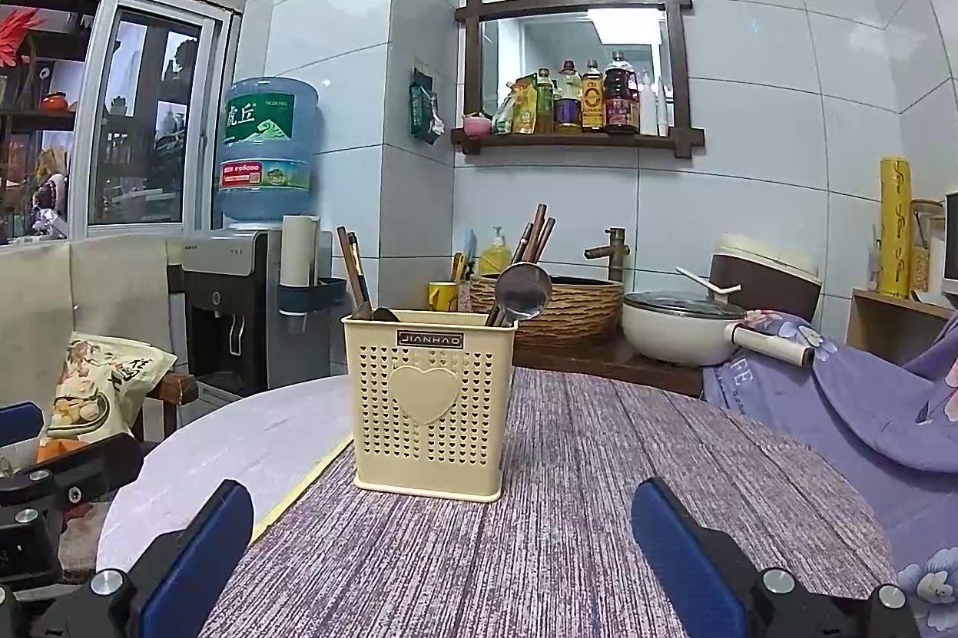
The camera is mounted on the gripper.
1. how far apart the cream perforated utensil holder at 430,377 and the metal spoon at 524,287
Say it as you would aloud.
ten centimetres
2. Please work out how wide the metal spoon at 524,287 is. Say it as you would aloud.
five centimetres
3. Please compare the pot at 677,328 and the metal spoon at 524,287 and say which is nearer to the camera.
the metal spoon
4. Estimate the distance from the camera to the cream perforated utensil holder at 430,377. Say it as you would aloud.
thirty-eight centimetres
